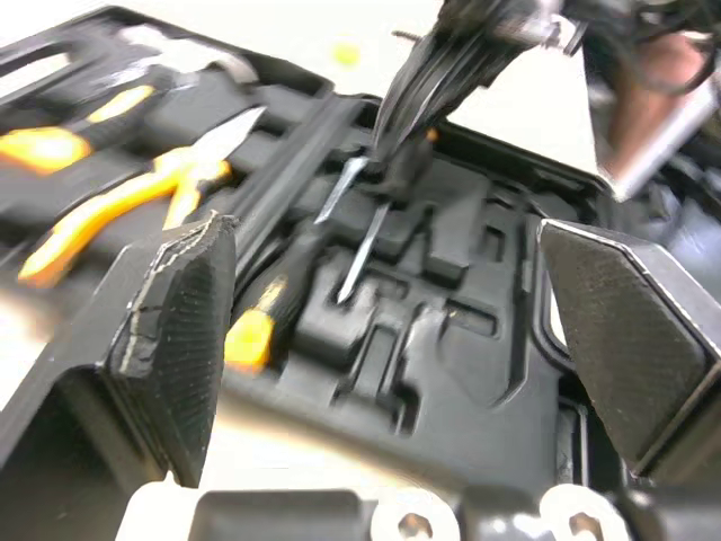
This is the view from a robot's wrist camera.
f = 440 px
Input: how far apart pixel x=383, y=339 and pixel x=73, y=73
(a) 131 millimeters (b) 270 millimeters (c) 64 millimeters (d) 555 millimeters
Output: (b) 270 millimeters
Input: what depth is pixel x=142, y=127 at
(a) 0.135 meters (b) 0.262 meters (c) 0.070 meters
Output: (b) 0.262 meters
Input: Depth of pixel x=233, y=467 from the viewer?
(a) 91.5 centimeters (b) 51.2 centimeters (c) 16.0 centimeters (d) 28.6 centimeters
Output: (c) 16.0 centimeters
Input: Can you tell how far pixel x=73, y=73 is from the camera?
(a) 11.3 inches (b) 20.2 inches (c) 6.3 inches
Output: (a) 11.3 inches
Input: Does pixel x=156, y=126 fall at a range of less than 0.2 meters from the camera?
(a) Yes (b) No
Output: (b) No
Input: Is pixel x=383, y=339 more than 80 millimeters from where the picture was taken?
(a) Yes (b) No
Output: (a) Yes
